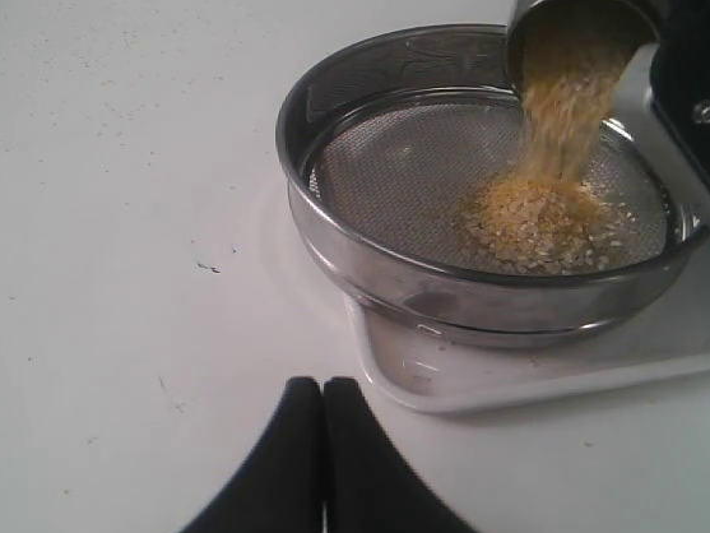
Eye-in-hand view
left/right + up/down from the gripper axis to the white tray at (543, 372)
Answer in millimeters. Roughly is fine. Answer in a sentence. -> The sideways and vertical offset from the gripper's axis to the white tray at (543, 372) is 96mm right and 68mm down.
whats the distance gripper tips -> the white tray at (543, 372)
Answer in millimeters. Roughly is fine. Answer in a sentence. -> The white tray at (543, 372) sits 177mm from the gripper's fingertips.
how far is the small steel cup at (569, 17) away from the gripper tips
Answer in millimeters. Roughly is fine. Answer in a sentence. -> The Euclidean distance from the gripper fingertips to the small steel cup at (569, 17) is 212mm.
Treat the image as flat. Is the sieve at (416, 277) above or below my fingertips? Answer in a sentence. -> The sieve at (416, 277) appears above the fingertips in the image.
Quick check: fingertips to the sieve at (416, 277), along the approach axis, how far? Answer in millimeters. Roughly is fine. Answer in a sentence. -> Counting only the direction the gripper points, the sieve at (416, 277) is ahead of the jaw tips by 128mm.
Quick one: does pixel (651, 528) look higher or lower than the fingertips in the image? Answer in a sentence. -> Pixel (651, 528) is lower in the image.
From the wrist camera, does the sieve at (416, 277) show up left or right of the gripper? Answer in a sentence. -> The side of the gripper that the sieve at (416, 277) is on is the right.
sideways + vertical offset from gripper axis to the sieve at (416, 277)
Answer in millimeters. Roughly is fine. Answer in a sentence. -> The in-plane displacement from the gripper axis to the sieve at (416, 277) amounts to 40mm right and 23mm down.
